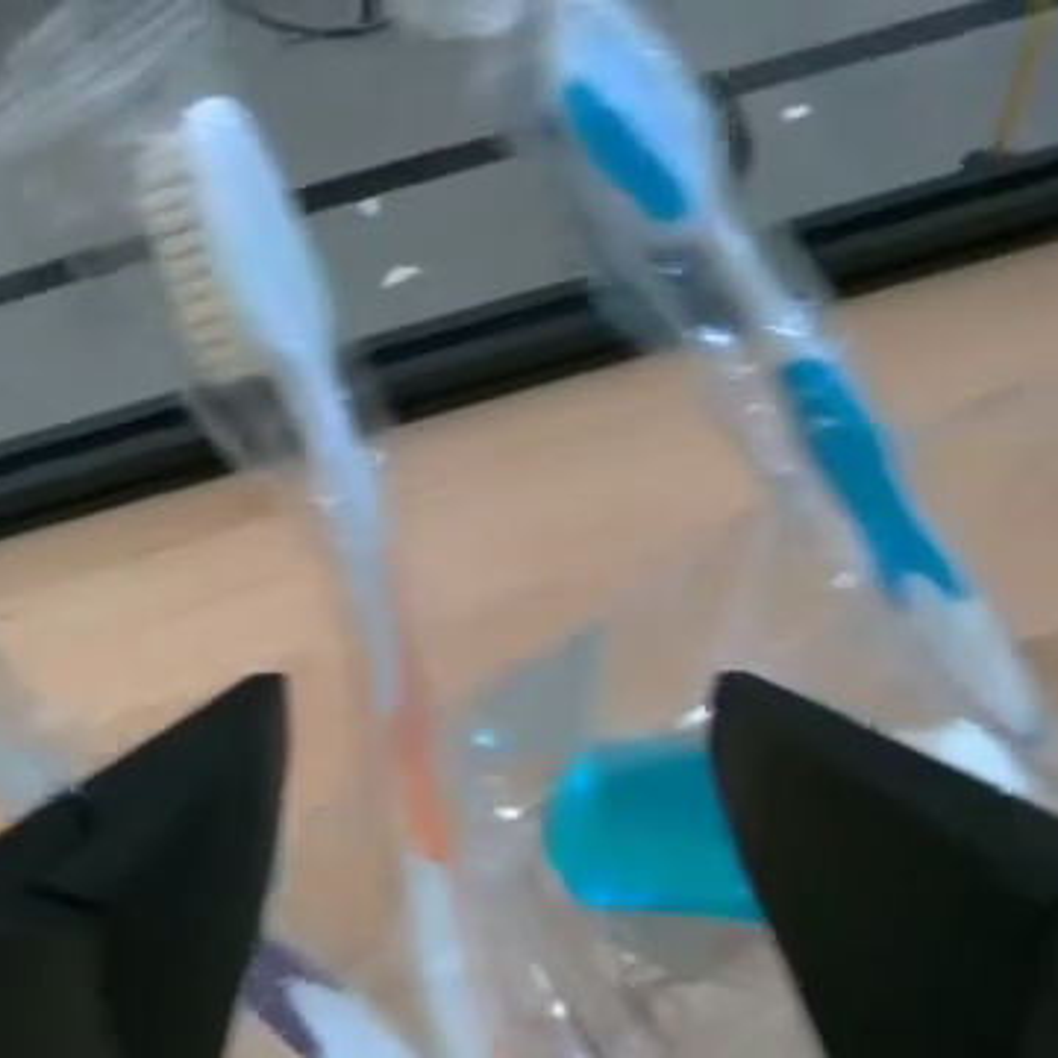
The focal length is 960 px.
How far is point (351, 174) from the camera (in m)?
1.463
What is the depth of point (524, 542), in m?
0.255
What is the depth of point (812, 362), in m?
0.147
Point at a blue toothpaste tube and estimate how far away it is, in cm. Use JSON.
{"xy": [650, 824], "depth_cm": 17.0}
